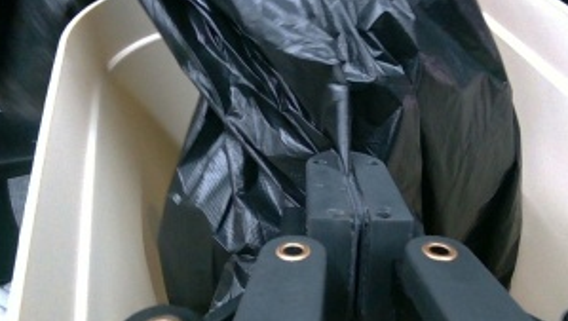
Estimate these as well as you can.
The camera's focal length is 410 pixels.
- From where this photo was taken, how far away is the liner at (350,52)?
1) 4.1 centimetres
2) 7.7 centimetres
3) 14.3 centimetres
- 3
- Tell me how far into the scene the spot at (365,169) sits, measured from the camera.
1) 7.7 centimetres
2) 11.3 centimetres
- 2
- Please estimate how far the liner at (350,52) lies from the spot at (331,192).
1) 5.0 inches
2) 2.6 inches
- 2
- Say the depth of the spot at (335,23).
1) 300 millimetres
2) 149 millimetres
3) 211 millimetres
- 2
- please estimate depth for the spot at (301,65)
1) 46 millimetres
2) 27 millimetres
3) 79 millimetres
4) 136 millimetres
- 4
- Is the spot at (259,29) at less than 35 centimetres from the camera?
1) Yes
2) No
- 1
